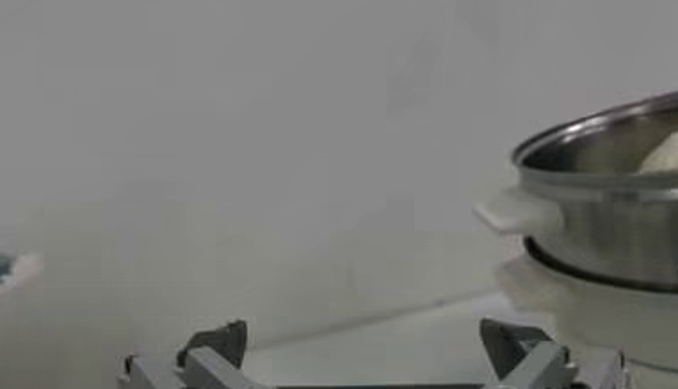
Depth reading at the spot at pixel (664, 123) (inches)? Use a full sentence. In camera coordinates, the spot at pixel (664, 123) has a depth of 21.3 inches.
Depth reading at the spot at pixel (508, 150) (inches)? Use a full sentence. In camera coordinates, the spot at pixel (508, 150) has a depth of 28.5 inches.
Depth reading at the spot at pixel (104, 167) (inches)? Use a full sentence. In camera coordinates, the spot at pixel (104, 167) has a depth of 27.0 inches.
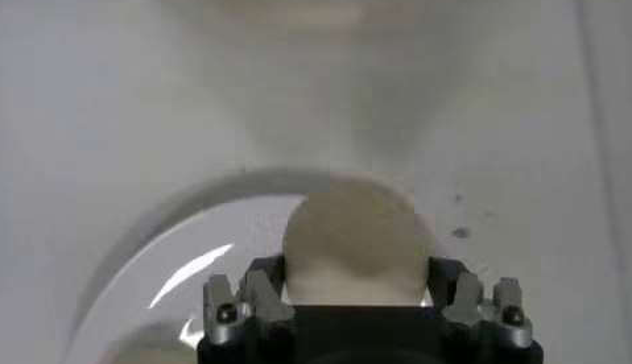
Depth reading at the spot at pixel (211, 340) (inches)? Use a full sentence. In camera coordinates, the spot at pixel (211, 340) has a depth of 6.0 inches.
Depth reading at the spot at pixel (160, 46) (inches)? Use a full sentence. In camera coordinates, the spot at pixel (160, 46) has a depth of 14.5 inches.
Depth reading at the spot at pixel (520, 120) (inches)? Use a full sentence. In camera coordinates, the spot at pixel (520, 120) has a depth of 15.4 inches.
